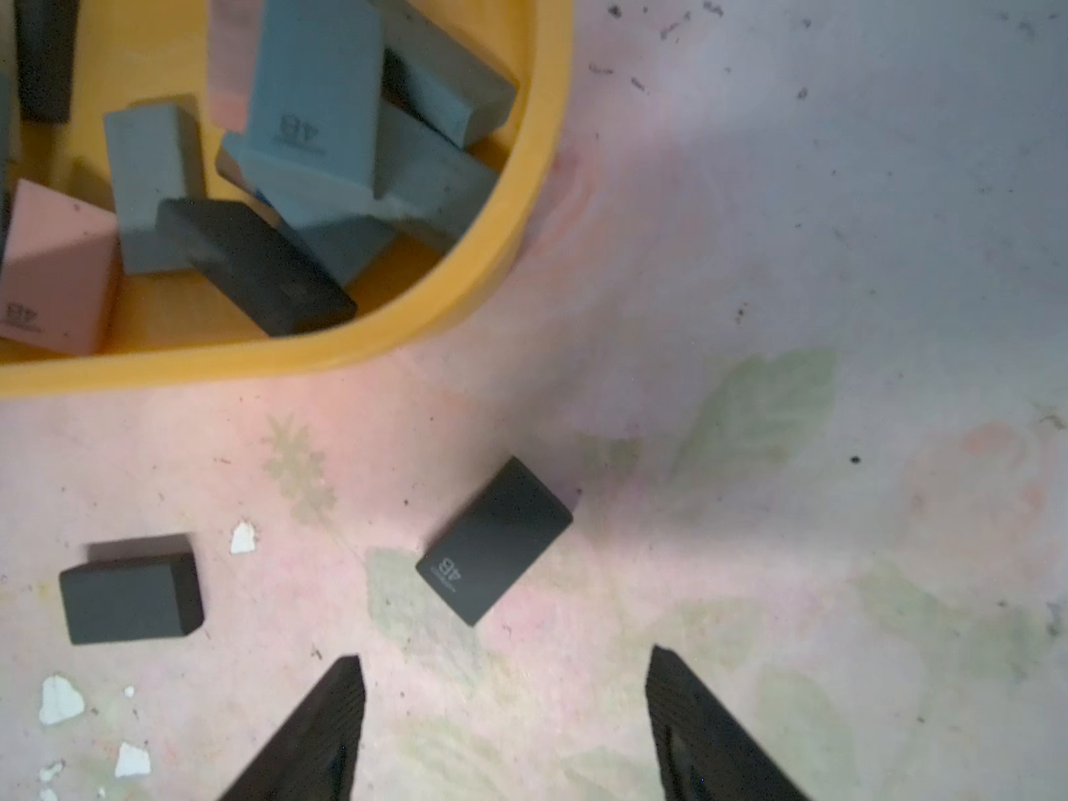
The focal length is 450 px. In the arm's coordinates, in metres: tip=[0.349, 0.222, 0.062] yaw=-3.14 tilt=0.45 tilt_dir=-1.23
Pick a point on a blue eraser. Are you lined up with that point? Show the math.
Blue eraser: pixel (317, 79)
Going straight down, the gripper lands at: (517, 591)
Error right in the image: about -0.038 m
Error up in the image: about 0.116 m
Image right, in the arm's axes = (cos(yaw), sin(yaw)) = (cos(-3.14), sin(-3.14)) = (-1.000, -0.002)
Image up, in the arm's axes = (-sin(yaw), cos(yaw)) = (0.002, -1.000)
Move = error right * image right + error up * image up = -0.038 * (-1.000, -0.002) + 0.116 * (0.002, -1.000) = (0.038, -0.116) m
New position = tip + move = (0.349, 0.222) + (0.038, -0.116) = (0.387, 0.106) m
Distance to move = sqrt(0.038^2 + (-0.116)^2) = 0.122 m
Lined up (within 0.02 m)? 0.122 >= 0.02, so no
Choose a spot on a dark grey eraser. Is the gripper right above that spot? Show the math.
Dark grey eraser: pixel (512, 521)
Going straight down, the gripper lands at: (517, 591)
Error right in the image: about -0.001 m
Error up in the image: about 0.020 m
Image right, in the arm's axes = (cos(yaw), sin(yaw)) = (cos(-3.14), sin(-3.14)) = (-1.000, -0.002)
Image up, in the arm's axes = (-sin(yaw), cos(yaw)) = (0.002, -1.000)
Move = error right * image right + error up * image up = -0.001 * (-1.000, -0.002) + 0.020 * (0.002, -1.000) = (0.001, -0.020) m
New position = tip + move = (0.349, 0.222) + (0.001, -0.020) = (0.350, 0.202) m
Distance to move = sqrt(0.001^2 + (-0.020)^2) = 0.02002 m
Lined up (within 0.02 m)? 0.02002 >= 0.02, so no
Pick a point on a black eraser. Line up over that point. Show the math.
Black eraser: pixel (272, 282)
Going straight down, the gripper lands at: (517, 591)
Error right in the image: about -0.059 m
Error up in the image: about 0.081 m
Image right, in the arm's axes = (cos(yaw), sin(yaw)) = (cos(-3.14), sin(-3.14)) = (-1.000, -0.002)
Image up, in the arm's axes = (-sin(yaw), cos(yaw)) = (0.002, -1.000)
Move = error right * image right + error up * image up = -0.059 * (-1.000, -0.002) + 0.081 * (0.002, -1.000) = (0.059, -0.081) m
New position = tip + move = (0.349, 0.222) + (0.059, -0.081) = (0.408, 0.141) m
Distance to move = sqrt(0.059^2 + (-0.081)^2) = 0.100 m
Lined up before moving (within 0.02 m)? 0.100 >= 0.02, so no
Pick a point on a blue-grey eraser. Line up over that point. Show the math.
Blue-grey eraser: pixel (152, 135)
Going straight down, the gripper lands at: (517, 591)
Error right in the image: about -0.109 m
Error up in the image: about 0.126 m
Image right, in the arm's axes = (cos(yaw), sin(yaw)) = (cos(-3.14), sin(-3.14)) = (-1.000, -0.002)
Image up, in the arm's axes = (-sin(yaw), cos(yaw)) = (0.002, -1.000)
Move = error right * image right + error up * image up = -0.109 * (-1.000, -0.002) + 0.126 * (0.002, -1.000) = (0.109, -0.126) m
New position = tip + move = (0.349, 0.222) + (0.109, -0.126) = (0.458, 0.096) m
Distance to move = sqrt(0.109^2 + (-0.126)^2) = 0.167 m
Lined up before moving (within 0.02 m)? 0.167 >= 0.02, so no
